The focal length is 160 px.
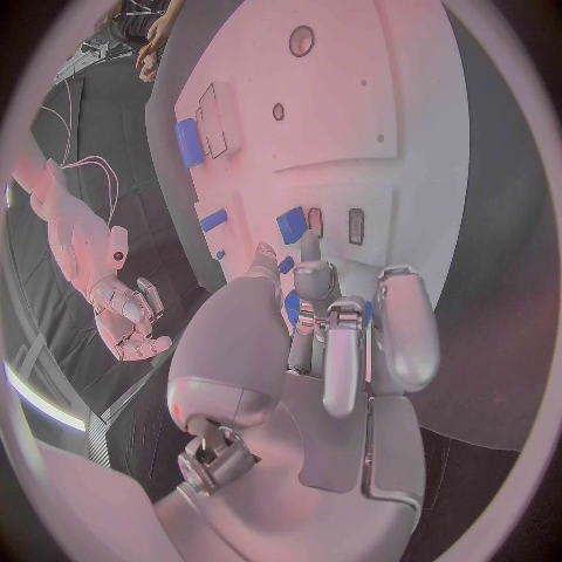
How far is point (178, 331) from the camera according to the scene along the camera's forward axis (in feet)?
3.875

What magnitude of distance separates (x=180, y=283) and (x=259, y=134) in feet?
4.210

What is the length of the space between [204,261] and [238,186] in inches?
12.81

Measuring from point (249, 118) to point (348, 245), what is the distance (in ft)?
0.456

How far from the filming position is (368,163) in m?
0.091

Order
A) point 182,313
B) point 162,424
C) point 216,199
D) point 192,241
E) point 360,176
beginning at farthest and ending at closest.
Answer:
point 182,313
point 162,424
point 192,241
point 216,199
point 360,176

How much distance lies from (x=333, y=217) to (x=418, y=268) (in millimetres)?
79

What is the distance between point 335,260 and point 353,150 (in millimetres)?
83

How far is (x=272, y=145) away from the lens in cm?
12.5

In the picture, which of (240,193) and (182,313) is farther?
(182,313)

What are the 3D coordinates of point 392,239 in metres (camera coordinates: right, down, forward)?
(0.084, -0.027, 0.104)

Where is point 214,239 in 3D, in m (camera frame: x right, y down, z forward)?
(-0.130, -0.066, 0.279)

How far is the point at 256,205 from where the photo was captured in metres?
0.184

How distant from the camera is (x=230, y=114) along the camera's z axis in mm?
130

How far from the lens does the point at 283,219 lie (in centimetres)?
12.7

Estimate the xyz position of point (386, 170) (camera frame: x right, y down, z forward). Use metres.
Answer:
(0.071, -0.061, 0.084)

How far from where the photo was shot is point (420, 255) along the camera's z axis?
93mm

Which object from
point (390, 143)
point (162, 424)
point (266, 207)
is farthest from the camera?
point (162, 424)

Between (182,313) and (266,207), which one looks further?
(182,313)

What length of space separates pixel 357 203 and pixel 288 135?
2.86 inches

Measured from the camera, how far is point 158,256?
879 mm

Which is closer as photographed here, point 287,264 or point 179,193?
point 287,264

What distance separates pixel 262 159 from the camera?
0.144 m
